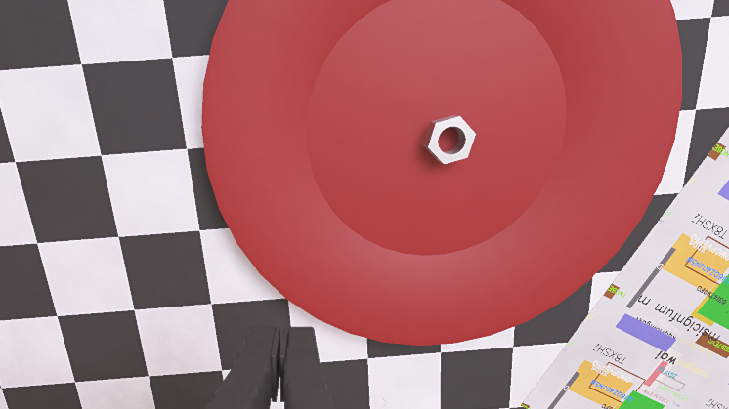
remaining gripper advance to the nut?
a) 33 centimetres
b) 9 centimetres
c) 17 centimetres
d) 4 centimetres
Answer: b)
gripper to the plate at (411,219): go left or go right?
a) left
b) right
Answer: b)
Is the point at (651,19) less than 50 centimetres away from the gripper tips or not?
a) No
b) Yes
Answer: b)
